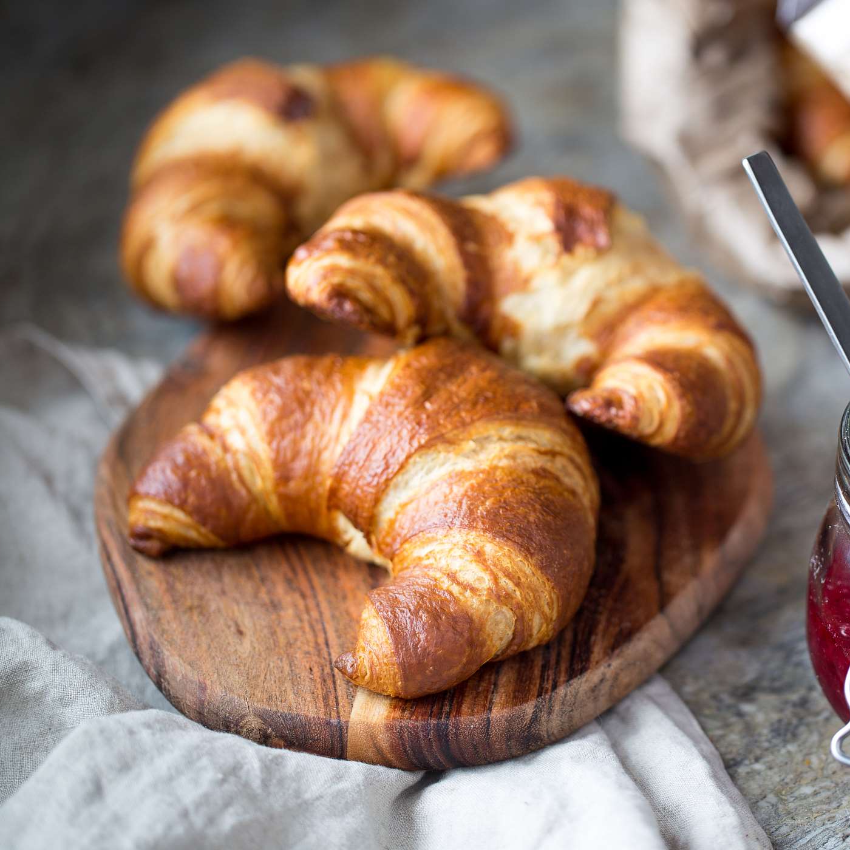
**How far would I have to move to get from the metal spoon at (847,334) to the croissant at (544,303) in a straight line in centimeters? Format: JSON**
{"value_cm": 13.3}

**The surface at (783,307) is further than the metal spoon at (847,334) by how much in centimeters? Format: JSON**
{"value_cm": 23.7}

**Work out how far the croissant at (544,303) is from the camera's viewpoint. Give it in centimeters. Format: JSON**
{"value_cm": 54.4}

**I'd like to know the distance between the surface at (8,435) and the surface at (48,563). Give it in centimeters. Format: JSON**
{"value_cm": 5.9}

**Let me check the distance from the surface at (783,307) to the surface at (438,294). Give it in centimeters. Format: JSON**
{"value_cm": 18.0}

**Tell me the distance from the camera to the surface at (48,563). Give it in centimeters. Format: JSON**
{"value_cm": 53.9}

**In this photo, does the surface at (8,435) lie less than 27 centimeters from the point the shot was taken from? Format: JSON**
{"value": false}

**the surface at (438,294) further than 40 centimeters from cam
Format: JSON**
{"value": true}

